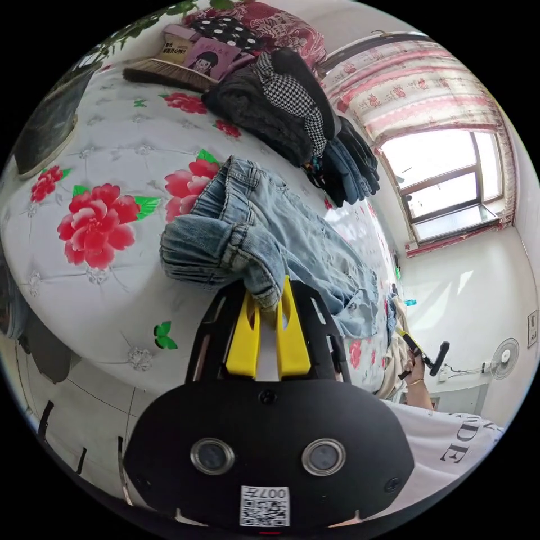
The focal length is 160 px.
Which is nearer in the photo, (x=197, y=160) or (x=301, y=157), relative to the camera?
(x=197, y=160)

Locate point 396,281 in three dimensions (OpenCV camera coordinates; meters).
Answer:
(1.868, 0.101, 1.946)

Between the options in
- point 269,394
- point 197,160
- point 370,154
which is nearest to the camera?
point 269,394

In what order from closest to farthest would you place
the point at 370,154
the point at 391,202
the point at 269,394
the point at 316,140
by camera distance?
the point at 269,394, the point at 316,140, the point at 370,154, the point at 391,202

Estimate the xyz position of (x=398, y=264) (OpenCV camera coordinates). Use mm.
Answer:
(2387, -191, 2419)

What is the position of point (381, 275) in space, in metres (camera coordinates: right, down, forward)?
(0.915, 0.004, 1.144)

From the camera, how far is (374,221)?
154.4 cm

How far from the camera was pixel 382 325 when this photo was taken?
37.24 inches

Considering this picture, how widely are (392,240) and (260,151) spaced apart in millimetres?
2877

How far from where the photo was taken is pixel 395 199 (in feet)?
5.500

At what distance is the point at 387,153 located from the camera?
53.49 inches

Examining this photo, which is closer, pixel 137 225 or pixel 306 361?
pixel 306 361

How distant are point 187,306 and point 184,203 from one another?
0.177 meters

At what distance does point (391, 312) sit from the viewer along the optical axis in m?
1.092

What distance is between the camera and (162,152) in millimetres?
212

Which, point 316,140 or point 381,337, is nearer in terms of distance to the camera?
point 316,140

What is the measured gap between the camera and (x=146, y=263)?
0.183 metres

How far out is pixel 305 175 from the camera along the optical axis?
584 millimetres

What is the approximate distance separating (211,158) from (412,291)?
125.80 inches

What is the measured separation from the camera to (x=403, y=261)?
2.391 m

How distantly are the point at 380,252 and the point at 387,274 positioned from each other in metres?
0.264

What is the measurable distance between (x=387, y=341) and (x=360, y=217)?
40.44 inches
